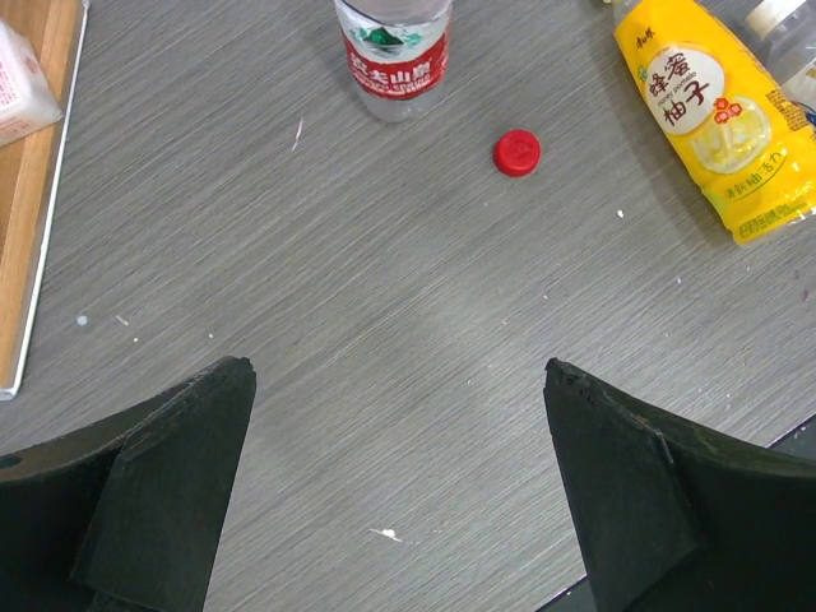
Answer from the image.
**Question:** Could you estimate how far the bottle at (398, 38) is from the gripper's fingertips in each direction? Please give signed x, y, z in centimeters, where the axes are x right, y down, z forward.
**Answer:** [-0.2, -15.4, 10.2]

